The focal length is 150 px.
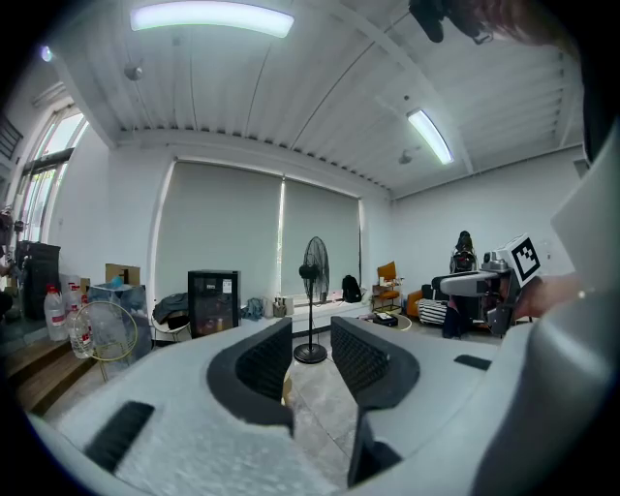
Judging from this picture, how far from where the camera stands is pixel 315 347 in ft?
5.483

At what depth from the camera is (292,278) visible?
2.327 meters

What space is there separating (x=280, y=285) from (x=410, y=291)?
9.329ft

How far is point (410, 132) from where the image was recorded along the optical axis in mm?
1517

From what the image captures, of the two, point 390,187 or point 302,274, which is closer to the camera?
point 302,274

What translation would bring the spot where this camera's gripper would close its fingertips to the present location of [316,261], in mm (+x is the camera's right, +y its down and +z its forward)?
(57, 121, 1545)

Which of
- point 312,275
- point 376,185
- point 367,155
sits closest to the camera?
point 312,275

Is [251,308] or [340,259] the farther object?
[340,259]

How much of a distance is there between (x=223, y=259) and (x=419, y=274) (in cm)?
374.0

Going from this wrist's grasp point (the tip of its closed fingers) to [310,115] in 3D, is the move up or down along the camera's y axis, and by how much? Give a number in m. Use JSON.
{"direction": "up", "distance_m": 1.721}

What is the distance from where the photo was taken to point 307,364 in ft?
4.489

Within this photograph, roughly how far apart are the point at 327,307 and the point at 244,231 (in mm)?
1841

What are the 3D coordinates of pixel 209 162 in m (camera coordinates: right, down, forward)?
(-1.551, -1.289, 1.800)

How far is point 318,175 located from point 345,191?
2.358 ft

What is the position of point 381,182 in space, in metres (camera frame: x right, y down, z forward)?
(1.636, -1.470, 3.036)

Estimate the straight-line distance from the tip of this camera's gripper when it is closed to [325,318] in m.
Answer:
2.441

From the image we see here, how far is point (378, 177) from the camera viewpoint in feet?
9.370

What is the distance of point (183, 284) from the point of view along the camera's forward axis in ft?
5.124

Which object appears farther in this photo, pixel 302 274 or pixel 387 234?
pixel 387 234

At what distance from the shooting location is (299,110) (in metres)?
1.426

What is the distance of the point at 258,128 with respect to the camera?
1671 mm

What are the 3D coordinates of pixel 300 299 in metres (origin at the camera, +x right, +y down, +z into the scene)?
(-0.167, 0.923, 2.395)

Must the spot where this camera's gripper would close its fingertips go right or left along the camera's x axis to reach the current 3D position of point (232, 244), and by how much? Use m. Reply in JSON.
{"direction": "left", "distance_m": 1.135}

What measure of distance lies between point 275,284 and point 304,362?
3.885 ft

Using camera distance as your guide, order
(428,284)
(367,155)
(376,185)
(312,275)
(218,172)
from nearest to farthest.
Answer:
1. (312,275)
2. (218,172)
3. (367,155)
4. (428,284)
5. (376,185)

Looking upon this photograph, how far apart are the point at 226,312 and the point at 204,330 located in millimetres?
239

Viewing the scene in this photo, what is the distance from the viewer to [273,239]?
2252 millimetres
